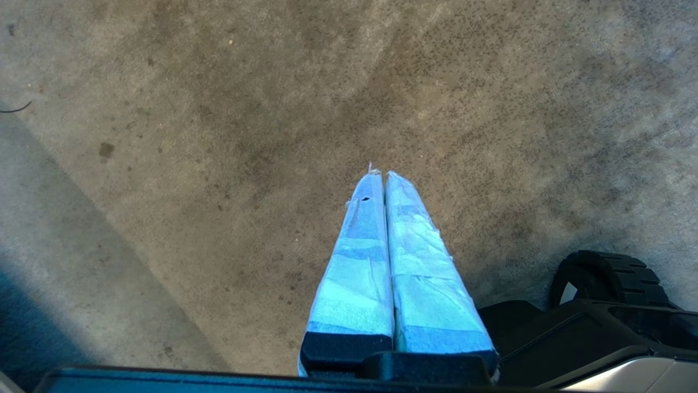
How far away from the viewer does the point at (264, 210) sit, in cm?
roughly 49.8 cm
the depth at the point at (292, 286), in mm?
roughly 532 mm
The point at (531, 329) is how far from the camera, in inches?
roughly 13.6 in
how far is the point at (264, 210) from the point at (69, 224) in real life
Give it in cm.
roughly 29.0 cm
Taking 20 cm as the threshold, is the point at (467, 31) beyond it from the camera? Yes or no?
yes
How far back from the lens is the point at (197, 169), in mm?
roughly 483 mm
